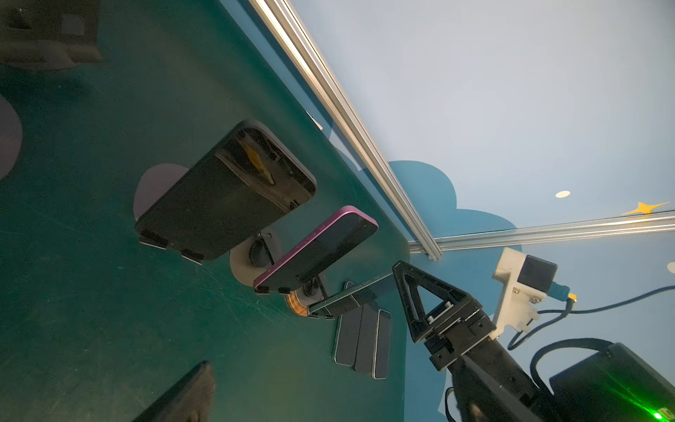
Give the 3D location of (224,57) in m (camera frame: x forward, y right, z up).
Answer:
(0.317, -0.145, 0.221)

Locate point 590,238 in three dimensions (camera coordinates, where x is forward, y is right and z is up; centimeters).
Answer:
(62.0, 67.9, -0.9)

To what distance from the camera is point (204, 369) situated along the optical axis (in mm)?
85

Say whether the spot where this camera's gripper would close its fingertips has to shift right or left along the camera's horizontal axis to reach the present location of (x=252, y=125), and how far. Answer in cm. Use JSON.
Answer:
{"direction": "left", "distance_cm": 4.7}

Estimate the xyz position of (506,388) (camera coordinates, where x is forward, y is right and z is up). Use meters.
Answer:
(0.208, 0.155, -0.127)

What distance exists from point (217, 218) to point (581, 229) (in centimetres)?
85.4

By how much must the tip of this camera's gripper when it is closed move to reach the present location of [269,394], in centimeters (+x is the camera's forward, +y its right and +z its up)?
(22.2, -8.4, -15.0)

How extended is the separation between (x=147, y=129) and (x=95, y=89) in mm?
42

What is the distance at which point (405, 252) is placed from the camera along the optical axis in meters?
0.816

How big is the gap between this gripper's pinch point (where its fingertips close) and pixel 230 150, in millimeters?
129

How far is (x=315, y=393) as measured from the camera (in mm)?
387

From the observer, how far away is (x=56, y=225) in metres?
0.180

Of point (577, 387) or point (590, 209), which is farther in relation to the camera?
point (590, 209)

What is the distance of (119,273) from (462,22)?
1.536ft

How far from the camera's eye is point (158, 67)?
250 mm

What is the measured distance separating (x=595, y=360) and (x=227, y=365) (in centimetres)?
34.5

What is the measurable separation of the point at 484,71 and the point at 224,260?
443 millimetres

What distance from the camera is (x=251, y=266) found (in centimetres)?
31.0

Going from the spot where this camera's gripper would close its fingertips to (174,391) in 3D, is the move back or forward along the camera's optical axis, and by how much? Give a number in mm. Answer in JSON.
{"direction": "back", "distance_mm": 20}

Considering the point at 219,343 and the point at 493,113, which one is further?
the point at 493,113

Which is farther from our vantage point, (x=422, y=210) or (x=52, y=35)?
(x=422, y=210)

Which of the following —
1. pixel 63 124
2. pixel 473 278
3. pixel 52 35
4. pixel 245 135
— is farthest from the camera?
pixel 473 278

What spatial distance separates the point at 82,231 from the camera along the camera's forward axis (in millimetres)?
191

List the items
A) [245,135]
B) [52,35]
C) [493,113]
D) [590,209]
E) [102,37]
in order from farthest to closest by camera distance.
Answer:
[590,209] → [493,113] → [102,37] → [52,35] → [245,135]

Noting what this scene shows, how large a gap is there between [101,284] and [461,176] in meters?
0.621

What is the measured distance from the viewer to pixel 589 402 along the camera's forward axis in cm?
16.9

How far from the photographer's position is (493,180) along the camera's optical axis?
1.761 feet
